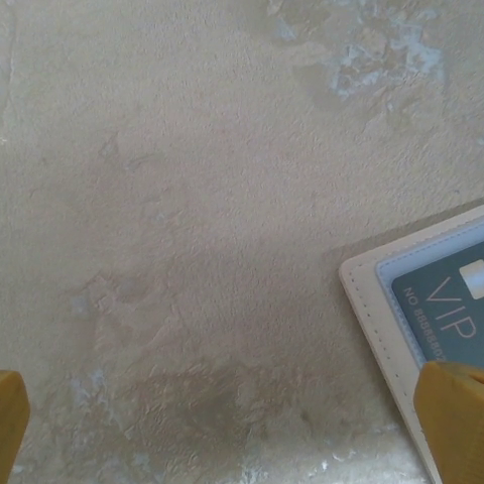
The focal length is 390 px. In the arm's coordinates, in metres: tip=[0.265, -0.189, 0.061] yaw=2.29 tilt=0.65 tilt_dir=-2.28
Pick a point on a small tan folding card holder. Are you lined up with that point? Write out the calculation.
Small tan folding card holder: pixel (368, 292)
Spot straight below the gripper: (231, 360)
Offset right in the image ≈ 0.049 m
Offset up in the image ≈ 0.024 m
Image right, in the arm's axes = (cos(yaw), sin(yaw)) = (cos(2.29), sin(2.29)) = (-0.659, 0.752)
Image up, in the arm's axes = (-sin(yaw), cos(yaw)) = (-0.752, -0.659)
Move = offset right × image right + offset up × image up = 0.049 × (-0.659, 0.752) + 0.024 × (-0.752, -0.659) = (-0.050, 0.021) m
New position = tip + move = (0.265, -0.189) + (-0.050, 0.021) = (0.215, -0.168) m
Distance to move = √((-0.050)² + 0.021²) = 0.054 m
Lined up (within 0.02 m)? 0.054 ≥ 0.02, so no
